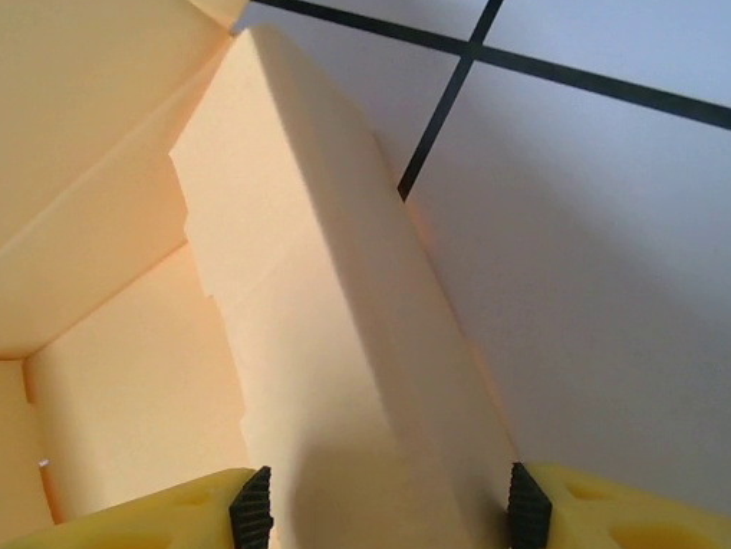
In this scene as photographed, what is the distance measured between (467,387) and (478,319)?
0.066ft

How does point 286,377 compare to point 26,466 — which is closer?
point 286,377

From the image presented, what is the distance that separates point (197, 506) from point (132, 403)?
102 millimetres

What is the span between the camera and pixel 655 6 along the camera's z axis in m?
0.113

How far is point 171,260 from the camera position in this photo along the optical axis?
0.159 metres

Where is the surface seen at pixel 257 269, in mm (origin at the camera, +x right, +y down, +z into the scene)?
(-19, -1, 101)

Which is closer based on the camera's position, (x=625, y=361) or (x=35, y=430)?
(x=625, y=361)

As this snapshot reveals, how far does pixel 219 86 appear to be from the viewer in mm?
107

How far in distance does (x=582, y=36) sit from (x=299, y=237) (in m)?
0.077

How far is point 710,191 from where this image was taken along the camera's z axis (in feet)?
0.337

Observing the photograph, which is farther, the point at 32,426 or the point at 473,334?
the point at 32,426

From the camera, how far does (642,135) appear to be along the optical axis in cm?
11.1

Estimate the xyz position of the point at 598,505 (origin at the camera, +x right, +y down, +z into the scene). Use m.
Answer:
(0.030, 0.030, 0.073)

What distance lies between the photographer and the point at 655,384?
4.04 inches

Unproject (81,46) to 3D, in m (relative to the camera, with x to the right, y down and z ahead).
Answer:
(-0.047, -0.038, 0.095)

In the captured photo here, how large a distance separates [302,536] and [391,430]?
0.026 meters

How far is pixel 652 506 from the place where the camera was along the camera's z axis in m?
0.072

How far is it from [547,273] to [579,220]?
12mm

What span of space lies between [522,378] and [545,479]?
0.116 ft

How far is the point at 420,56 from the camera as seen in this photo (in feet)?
0.469

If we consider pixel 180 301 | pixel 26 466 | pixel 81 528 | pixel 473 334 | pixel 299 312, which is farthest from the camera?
pixel 26 466

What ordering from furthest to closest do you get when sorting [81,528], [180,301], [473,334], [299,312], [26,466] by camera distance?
[26,466], [180,301], [473,334], [299,312], [81,528]

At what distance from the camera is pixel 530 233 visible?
0.120 metres
